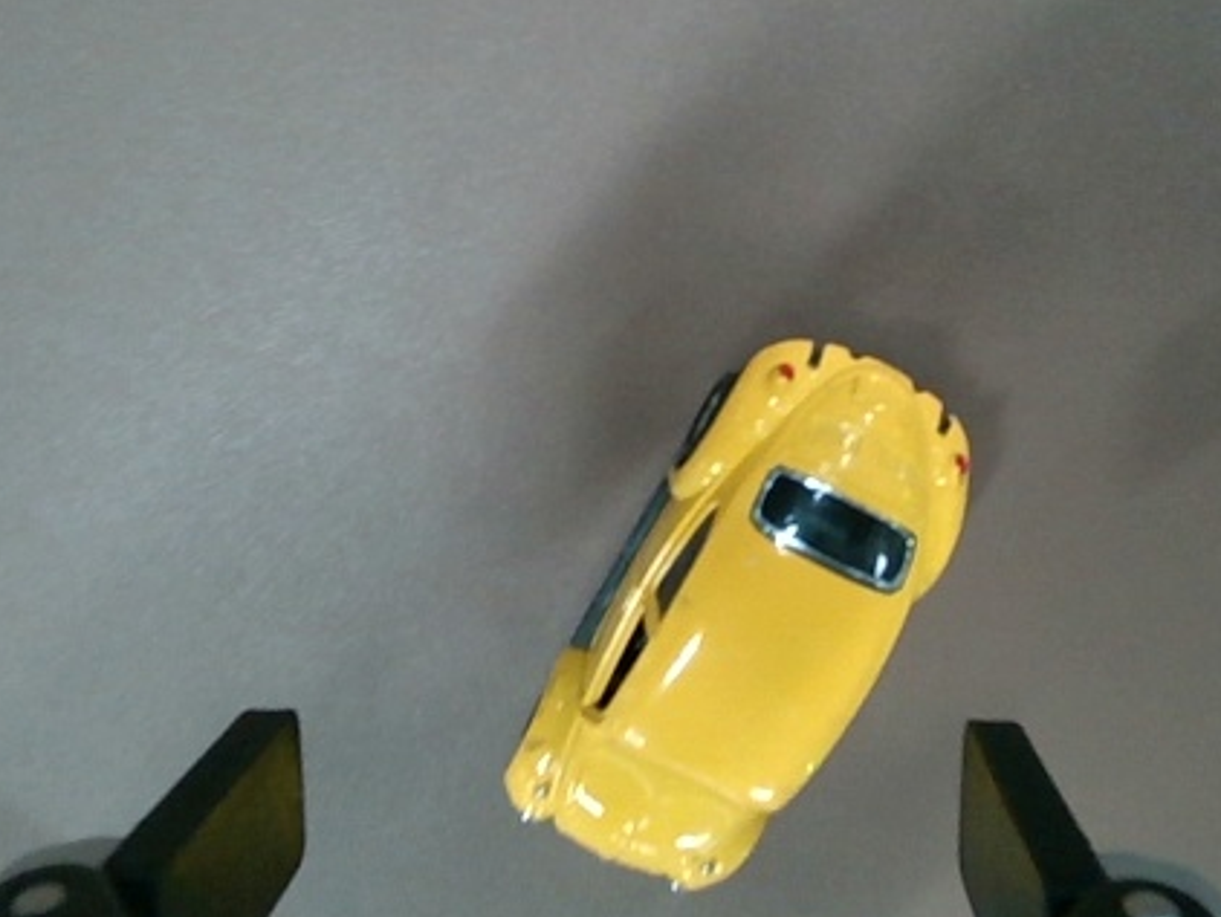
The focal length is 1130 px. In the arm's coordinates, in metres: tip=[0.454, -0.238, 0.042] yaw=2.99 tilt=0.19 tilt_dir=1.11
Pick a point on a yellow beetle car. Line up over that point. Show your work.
Yellow beetle car: pixel (750, 626)
Spot straight below the gripper: (646, 712)
Offset right in the picture ~ 0.017 m
Offset up in the picture ~ 0.016 m
Picture right, in the arm's axes = (cos(yaw), sin(yaw)) = (cos(2.99), sin(2.99)) = (-0.989, 0.151)
Picture up, in the arm's axes = (-sin(yaw), cos(yaw)) = (-0.151, -0.989)
Move = offset right * picture right + offset up * picture up = 0.017 * (-0.989, 0.151) + 0.016 * (-0.151, -0.989) = (-0.019, -0.013) m
New position = tip + move = (0.454, -0.238) + (-0.019, -0.013) = (0.435, -0.251) m
Distance to move = sqrt((-0.019)**2 + (-0.013)**2) = 0.023 m
Lined up to begin with (within 0.02 m)? 0.023 >= 0.02, so no
